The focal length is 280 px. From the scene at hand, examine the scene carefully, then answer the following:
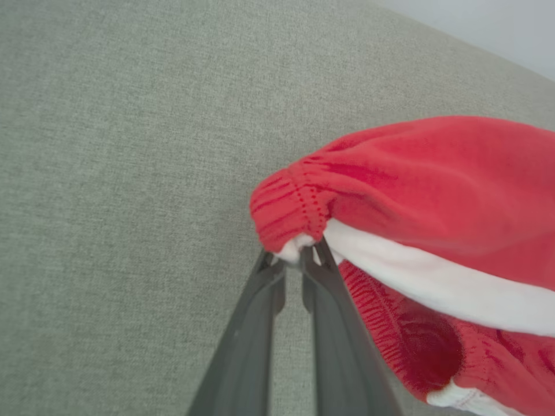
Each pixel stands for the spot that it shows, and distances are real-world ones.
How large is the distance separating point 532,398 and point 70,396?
0.200 meters

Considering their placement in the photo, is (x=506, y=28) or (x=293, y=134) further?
(x=506, y=28)

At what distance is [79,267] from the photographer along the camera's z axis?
121 millimetres

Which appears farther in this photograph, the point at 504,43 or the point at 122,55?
the point at 504,43

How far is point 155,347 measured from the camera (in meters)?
0.119

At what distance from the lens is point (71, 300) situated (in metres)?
0.117

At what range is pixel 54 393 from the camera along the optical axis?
4.28 inches

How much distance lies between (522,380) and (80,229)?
0.209 metres

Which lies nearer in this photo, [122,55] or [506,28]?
[122,55]

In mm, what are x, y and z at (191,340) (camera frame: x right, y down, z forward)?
(-37, 57, 123)

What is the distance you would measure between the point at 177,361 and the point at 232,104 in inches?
5.18

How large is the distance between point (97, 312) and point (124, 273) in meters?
0.018

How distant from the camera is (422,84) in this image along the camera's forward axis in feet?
0.694

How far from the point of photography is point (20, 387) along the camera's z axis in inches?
4.21

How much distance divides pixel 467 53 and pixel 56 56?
1.087 feet

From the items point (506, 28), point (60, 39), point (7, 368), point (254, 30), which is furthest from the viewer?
point (506, 28)

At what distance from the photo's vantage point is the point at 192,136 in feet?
0.488

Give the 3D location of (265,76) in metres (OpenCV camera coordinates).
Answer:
(-0.008, -0.083, 0.173)

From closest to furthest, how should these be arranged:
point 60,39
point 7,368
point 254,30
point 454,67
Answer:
point 7,368
point 60,39
point 254,30
point 454,67

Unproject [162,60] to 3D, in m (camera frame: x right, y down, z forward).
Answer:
(-0.067, -0.085, 0.160)

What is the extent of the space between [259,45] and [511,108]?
230mm

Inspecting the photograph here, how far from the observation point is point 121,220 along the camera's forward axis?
0.129 m

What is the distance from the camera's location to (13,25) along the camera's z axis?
0.148 m
